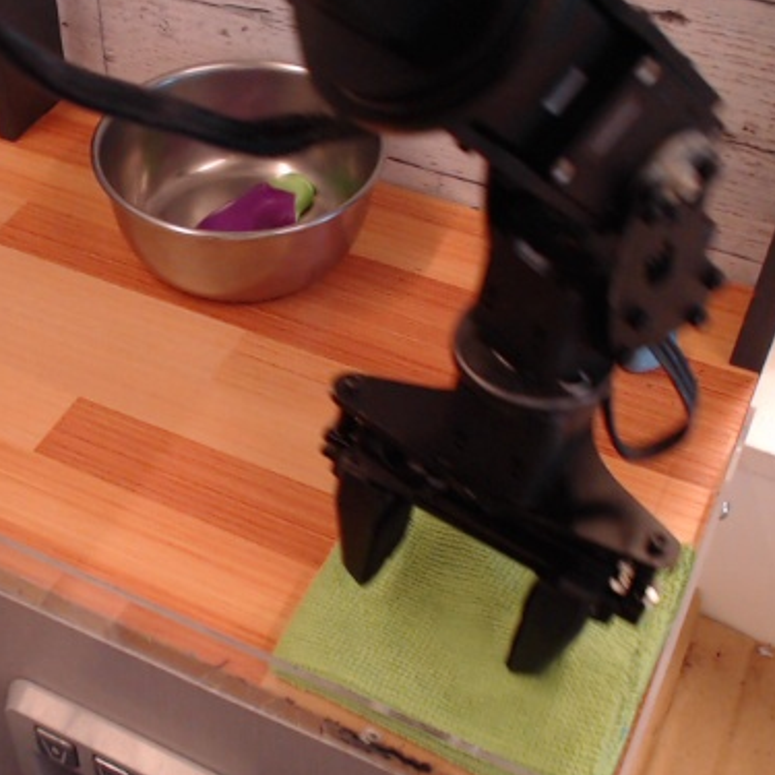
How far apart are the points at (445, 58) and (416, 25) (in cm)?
0.7
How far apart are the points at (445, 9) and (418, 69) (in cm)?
1.0
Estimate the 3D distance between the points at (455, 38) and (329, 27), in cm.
2.3
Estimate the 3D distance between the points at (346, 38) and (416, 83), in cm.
1.3
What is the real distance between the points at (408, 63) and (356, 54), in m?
0.009
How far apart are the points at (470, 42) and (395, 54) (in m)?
0.011
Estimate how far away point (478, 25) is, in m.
0.186
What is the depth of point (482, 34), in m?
0.188
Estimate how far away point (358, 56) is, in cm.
19.5
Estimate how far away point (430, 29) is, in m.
0.188
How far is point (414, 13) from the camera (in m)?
0.186
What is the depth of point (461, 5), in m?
0.186
